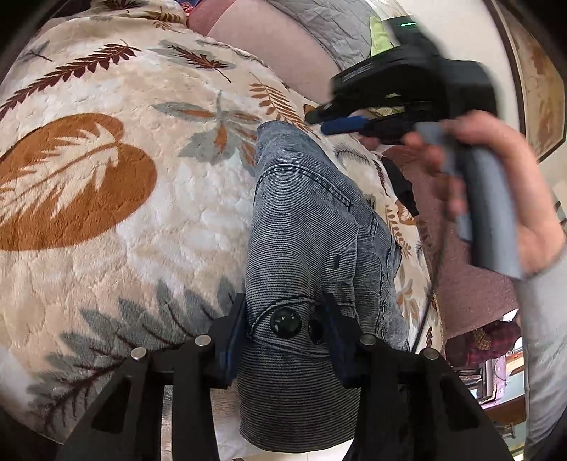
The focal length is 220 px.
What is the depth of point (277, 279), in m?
0.112
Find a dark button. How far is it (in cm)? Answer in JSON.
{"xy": [285, 321], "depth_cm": 10.1}
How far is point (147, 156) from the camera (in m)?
0.127
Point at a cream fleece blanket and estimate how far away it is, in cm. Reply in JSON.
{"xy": [117, 219], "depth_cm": 9.7}
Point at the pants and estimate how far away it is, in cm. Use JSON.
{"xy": [311, 227], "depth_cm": 13.9}
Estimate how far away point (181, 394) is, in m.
0.050
